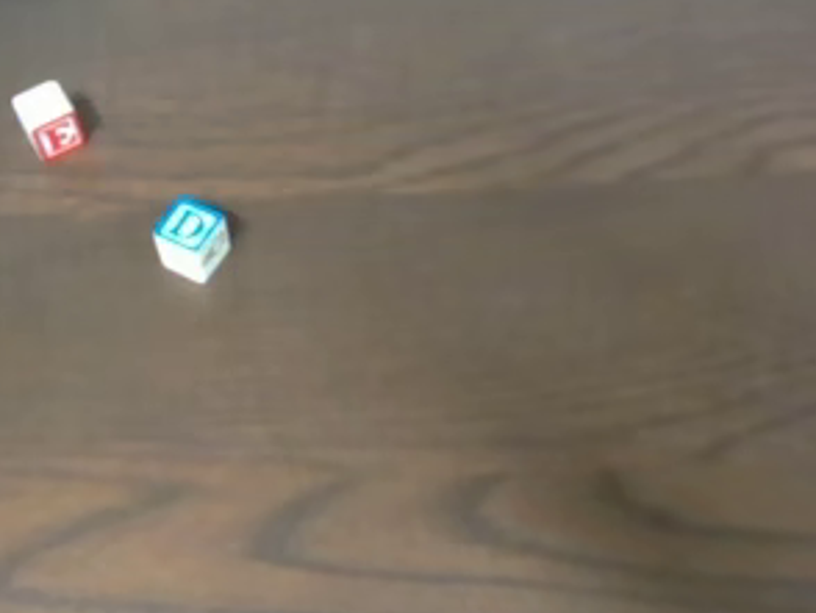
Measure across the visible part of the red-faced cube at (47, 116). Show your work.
Real span ≈ 4.1 cm
Opposite edges: (33, 87), (65, 152)
Apparent span = √((65 − 33)² + (152 − 87)²) = 72 px
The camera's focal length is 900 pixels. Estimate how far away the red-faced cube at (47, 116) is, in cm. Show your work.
Distance from the camera = focal length × real span / apparent span = 900 × 4.1 / 72 = 51.2 cm
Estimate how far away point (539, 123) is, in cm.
54.2
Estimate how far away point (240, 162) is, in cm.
54.8
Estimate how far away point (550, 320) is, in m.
0.485
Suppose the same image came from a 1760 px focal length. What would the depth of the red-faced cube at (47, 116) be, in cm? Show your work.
Distance from the camera = focal length × real span / apparent span = 1760 × 4.1 / 72 = 100.2 cm
